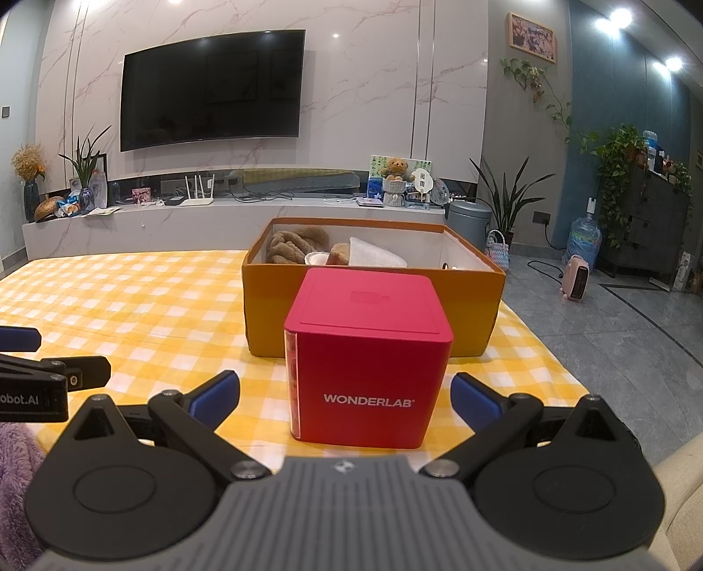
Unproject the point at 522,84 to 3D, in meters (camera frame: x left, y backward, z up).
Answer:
(-1.157, -1.632, 1.430)

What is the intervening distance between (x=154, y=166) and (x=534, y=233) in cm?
267.1

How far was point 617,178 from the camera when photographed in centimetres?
168.2

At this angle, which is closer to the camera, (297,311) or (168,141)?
(297,311)

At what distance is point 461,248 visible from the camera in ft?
1.462

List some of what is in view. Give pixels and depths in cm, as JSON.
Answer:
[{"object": "teddy bear", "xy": [397, 169], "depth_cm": 178.5}, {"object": "white cloth", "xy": [374, 254], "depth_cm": 42.0}, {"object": "brown plush toy", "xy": [294, 245], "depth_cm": 47.5}, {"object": "red WONDERLAB cube box", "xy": [369, 364], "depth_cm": 21.4}, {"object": "orange cardboard box", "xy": [263, 302], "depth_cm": 32.8}, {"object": "yellow checked cloth", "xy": [131, 299], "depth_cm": 45.1}]

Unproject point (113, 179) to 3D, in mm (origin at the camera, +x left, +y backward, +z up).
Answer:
(1630, -1730, 816)

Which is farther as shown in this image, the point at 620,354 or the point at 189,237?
the point at 189,237

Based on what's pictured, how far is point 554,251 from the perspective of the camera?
2.151 meters

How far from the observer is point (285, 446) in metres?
0.248

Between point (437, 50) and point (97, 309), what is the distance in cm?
212.5

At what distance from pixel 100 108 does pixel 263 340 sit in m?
2.388

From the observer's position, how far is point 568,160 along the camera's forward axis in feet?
6.009

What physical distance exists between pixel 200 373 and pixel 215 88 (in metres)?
1.834

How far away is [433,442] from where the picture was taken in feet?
0.844

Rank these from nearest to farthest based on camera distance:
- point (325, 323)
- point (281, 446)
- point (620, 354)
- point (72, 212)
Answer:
point (325, 323) → point (281, 446) → point (620, 354) → point (72, 212)

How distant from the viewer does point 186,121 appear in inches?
61.27

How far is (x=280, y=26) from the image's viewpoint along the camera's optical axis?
4.661 ft
